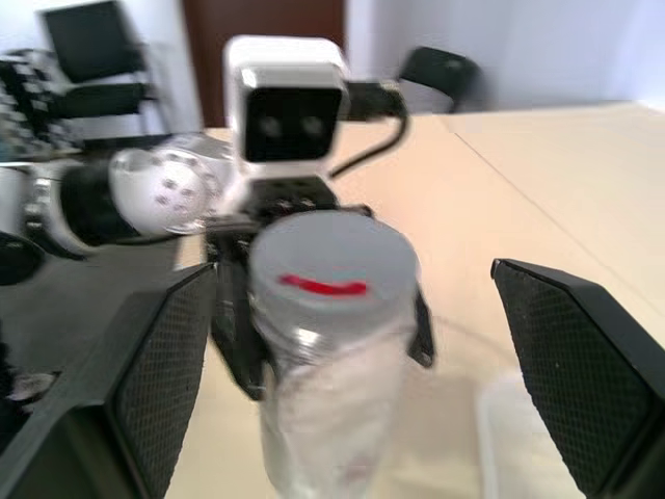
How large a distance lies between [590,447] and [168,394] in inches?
2.82

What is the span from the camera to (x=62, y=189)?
26.3cm

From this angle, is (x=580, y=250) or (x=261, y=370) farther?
(x=580, y=250)

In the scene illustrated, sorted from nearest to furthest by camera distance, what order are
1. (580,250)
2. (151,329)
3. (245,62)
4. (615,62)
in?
(151,329)
(245,62)
(580,250)
(615,62)

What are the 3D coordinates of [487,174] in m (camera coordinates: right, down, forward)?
(0.208, -0.095, 0.516)

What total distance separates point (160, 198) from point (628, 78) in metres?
0.89

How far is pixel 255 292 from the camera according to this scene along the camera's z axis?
108 millimetres

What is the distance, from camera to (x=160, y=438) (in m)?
0.07

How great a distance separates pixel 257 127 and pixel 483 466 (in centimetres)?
21.2

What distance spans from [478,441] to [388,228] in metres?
0.17

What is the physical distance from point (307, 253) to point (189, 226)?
0.18 metres

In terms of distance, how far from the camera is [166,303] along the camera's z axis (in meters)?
0.07

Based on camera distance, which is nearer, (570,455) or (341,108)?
(570,455)

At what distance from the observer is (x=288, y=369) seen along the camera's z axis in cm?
10.5

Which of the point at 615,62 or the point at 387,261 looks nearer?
the point at 387,261

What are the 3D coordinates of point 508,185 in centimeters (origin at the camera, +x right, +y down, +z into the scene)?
(22.3, -7.7, 49.0)

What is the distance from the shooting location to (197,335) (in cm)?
8.6

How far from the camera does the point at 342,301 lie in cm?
9.9

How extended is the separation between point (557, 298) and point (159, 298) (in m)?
0.07

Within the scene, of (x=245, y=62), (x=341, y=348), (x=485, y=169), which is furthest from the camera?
(x=485, y=169)

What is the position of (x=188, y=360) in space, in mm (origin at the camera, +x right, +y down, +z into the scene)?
(-27, 22, 80)

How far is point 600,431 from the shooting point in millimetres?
65

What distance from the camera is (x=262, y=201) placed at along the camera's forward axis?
0.580ft
